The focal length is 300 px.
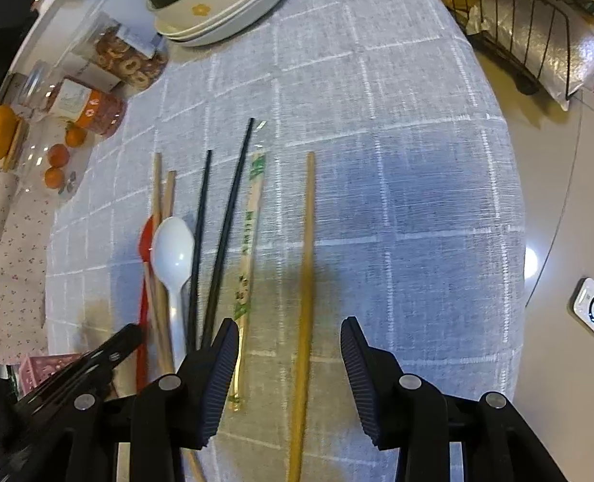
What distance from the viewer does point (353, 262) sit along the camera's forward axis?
172 millimetres

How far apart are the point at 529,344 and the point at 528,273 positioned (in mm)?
103

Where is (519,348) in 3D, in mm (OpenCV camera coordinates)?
(128, 59, 125)

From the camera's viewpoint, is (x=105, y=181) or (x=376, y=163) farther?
(x=105, y=181)

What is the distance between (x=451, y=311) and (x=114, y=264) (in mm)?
308

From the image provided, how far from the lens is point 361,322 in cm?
16.5

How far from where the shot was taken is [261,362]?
18.8 cm

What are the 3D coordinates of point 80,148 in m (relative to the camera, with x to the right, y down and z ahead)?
(-0.336, -0.151, 0.357)

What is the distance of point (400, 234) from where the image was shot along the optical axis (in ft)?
0.535

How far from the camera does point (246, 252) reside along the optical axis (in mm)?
200

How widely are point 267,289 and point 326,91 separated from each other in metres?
0.146

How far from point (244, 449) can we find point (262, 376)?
6.9 cm

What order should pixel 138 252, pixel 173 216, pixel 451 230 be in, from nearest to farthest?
pixel 451 230 < pixel 173 216 < pixel 138 252

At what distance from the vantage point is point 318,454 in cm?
16.1

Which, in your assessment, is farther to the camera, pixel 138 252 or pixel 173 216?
pixel 138 252

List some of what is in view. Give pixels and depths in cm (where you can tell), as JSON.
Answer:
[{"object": "lone wooden chopstick", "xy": [305, 301], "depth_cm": 18.0}, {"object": "white spoon", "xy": [172, 258], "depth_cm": 22.1}, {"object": "wire rack", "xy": [525, 8]}, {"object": "printed chopstick", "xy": [246, 263], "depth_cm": 19.9}]

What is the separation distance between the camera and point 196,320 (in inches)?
8.40

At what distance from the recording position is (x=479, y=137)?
14.8 cm
